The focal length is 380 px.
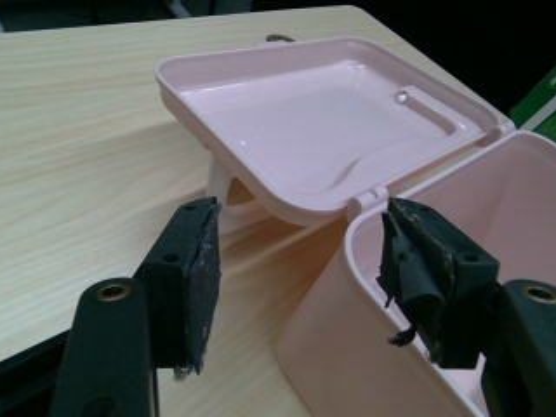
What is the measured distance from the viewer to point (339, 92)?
1.034 ft

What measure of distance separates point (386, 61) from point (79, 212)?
0.286 meters

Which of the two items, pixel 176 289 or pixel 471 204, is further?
pixel 471 204

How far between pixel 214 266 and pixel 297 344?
136mm

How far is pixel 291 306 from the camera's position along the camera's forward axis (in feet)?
0.898

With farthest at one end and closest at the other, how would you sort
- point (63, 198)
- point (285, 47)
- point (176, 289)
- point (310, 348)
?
1. point (285, 47)
2. point (63, 198)
3. point (310, 348)
4. point (176, 289)

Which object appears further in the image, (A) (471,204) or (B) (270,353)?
(A) (471,204)

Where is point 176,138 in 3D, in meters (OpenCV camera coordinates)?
(-0.095, -0.065, 0.349)

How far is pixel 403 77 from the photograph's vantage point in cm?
33.1

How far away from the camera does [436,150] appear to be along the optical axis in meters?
0.254

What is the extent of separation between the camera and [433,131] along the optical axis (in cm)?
29.4

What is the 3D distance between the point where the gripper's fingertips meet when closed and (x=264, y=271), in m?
0.178

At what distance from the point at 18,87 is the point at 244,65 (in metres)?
0.216

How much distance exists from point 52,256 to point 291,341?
0.166 m

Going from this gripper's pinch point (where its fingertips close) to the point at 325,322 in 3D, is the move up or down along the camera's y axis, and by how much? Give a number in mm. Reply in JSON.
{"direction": "down", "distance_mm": 47}

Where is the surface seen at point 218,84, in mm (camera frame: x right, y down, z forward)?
(-43, -90, 272)

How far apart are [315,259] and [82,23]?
5.435 ft

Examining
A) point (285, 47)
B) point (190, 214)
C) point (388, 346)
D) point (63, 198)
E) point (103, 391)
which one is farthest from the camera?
point (285, 47)

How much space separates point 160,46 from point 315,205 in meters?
0.357

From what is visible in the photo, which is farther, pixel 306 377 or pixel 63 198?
pixel 63 198

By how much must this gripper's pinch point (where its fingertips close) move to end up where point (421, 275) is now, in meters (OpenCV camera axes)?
(0.024, 0.007, -0.030)

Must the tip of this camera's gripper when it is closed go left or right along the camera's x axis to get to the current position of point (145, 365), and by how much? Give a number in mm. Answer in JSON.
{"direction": "left", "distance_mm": 26}

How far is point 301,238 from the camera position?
0.316 meters

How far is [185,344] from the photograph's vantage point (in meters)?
0.075

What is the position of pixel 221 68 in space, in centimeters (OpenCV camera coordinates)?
(-4.0, -10.0, 26.8)

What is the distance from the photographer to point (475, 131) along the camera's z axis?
28.4 centimetres

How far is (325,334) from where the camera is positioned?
0.606ft
